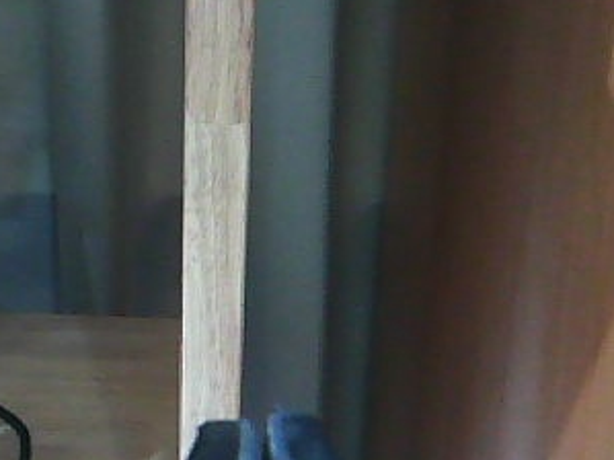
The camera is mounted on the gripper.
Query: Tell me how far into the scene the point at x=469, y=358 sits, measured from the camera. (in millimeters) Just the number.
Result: 538
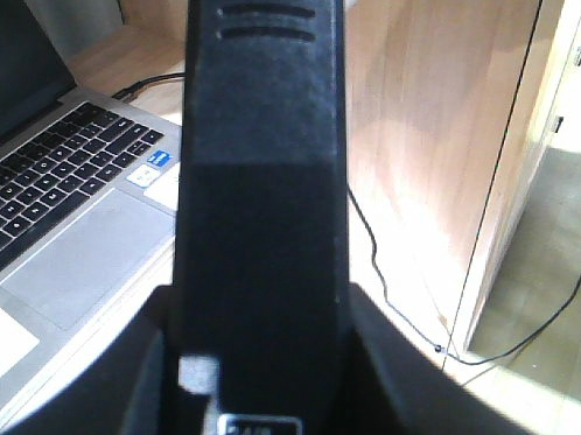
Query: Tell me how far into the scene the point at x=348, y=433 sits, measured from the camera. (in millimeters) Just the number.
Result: 71
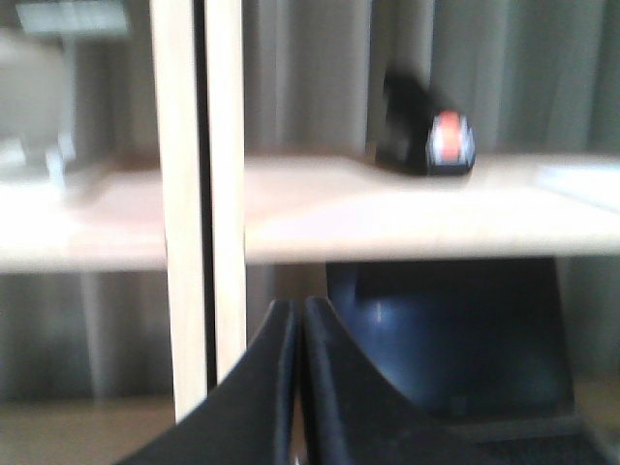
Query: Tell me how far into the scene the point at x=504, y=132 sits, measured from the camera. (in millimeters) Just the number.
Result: 685
